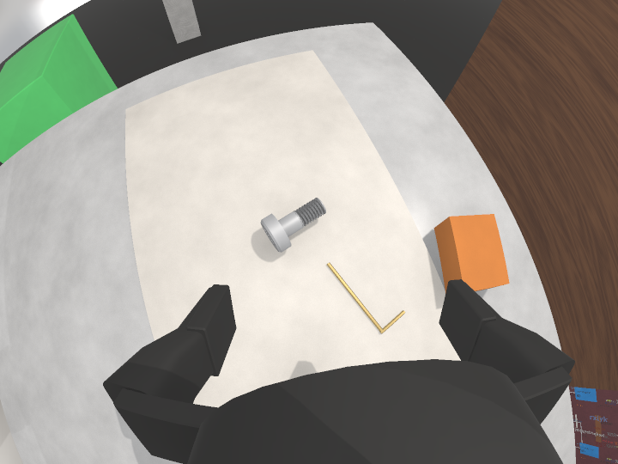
(1) Next: pixel (554, 50) or the bolt at (291, 223), which is closer to the camera? Tell me briefly.
Solution: That would be the bolt at (291, 223).
(2) Which is nearer to us in this shot, the block at (471, 251) or pixel (447, 76)? Tell me briefly.
Solution: That would be the block at (471, 251).
(3) If I'm looking through this camera, how far away is the hex key at (361, 305), in centimetres? Tell me briefly.
Solution: The camera is 21.8cm from the hex key at (361, 305).
